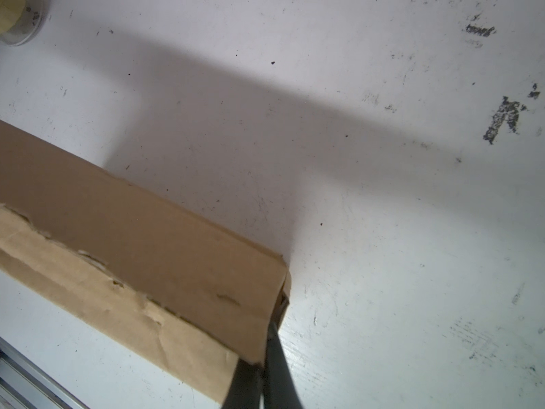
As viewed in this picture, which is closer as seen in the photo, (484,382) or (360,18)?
(484,382)

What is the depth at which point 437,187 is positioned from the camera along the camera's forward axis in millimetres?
246

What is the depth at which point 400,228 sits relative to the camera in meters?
0.248

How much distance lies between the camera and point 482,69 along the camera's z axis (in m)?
0.246

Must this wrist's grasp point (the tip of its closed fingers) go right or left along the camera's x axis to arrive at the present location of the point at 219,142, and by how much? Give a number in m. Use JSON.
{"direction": "left", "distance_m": 0.062}

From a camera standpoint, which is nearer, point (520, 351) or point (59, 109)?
point (520, 351)

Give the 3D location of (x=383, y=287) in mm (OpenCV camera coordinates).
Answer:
(115, 81, 247)

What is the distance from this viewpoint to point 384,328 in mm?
245

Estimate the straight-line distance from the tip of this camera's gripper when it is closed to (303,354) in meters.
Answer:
0.194

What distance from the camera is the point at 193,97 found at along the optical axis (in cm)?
29.3

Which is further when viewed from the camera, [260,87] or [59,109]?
[59,109]

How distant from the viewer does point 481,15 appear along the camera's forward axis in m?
0.250

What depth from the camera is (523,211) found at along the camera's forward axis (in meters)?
0.233

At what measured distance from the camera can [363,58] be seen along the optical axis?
26.5 cm

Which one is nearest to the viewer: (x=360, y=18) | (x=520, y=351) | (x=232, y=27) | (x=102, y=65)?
(x=520, y=351)

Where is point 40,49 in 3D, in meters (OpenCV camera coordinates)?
(-0.363, -0.226, 0.338)

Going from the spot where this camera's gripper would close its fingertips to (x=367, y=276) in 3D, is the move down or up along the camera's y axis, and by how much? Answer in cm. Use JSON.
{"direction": "down", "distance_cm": 2.2}

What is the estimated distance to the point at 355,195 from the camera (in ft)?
0.843

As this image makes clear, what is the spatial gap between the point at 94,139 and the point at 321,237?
13.11 inches

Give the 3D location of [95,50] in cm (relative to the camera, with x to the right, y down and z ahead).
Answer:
(-26.0, -21.2, 32.2)

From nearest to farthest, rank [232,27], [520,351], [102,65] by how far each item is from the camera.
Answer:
1. [520,351]
2. [232,27]
3. [102,65]

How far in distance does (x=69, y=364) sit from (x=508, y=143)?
57.1 cm

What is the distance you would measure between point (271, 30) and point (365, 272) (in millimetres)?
289

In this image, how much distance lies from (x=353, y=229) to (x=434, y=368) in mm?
147

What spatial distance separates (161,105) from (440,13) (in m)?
0.342

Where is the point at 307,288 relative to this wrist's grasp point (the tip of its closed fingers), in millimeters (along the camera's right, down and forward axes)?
(43, 38, 163)

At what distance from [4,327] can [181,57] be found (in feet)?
1.441
